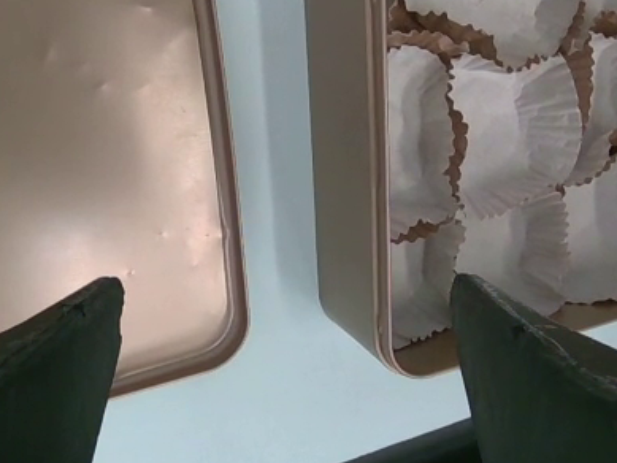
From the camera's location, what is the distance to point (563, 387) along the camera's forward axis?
89 millimetres

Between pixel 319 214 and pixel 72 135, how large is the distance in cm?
10.9

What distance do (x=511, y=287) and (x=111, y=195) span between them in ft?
0.677

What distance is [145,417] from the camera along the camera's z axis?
10.82 inches

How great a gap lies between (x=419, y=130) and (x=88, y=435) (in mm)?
200

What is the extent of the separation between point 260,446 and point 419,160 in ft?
0.517

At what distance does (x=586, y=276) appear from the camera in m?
0.333

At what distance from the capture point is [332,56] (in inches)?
9.49

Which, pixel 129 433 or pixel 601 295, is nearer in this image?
pixel 129 433

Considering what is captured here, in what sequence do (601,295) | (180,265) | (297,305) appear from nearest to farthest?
(180,265), (297,305), (601,295)

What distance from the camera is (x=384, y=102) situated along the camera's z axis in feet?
0.716

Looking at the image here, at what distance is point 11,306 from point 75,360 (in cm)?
14.1

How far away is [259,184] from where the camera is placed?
26.7 cm

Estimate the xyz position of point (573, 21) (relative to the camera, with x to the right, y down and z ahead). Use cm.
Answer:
(12.3, -9.7, 28.6)

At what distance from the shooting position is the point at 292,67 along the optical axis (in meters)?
0.260

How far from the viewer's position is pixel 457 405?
0.356 m

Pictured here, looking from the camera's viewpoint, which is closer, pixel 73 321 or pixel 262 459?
pixel 73 321

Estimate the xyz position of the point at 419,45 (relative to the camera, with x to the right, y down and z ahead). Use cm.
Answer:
(4.7, -7.9, 26.3)

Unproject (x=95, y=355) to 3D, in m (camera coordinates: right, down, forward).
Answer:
(-0.045, 0.026, 0.129)

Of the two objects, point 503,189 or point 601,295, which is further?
point 601,295

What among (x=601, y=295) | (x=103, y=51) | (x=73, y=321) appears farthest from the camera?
(x=601, y=295)

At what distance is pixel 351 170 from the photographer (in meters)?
0.243
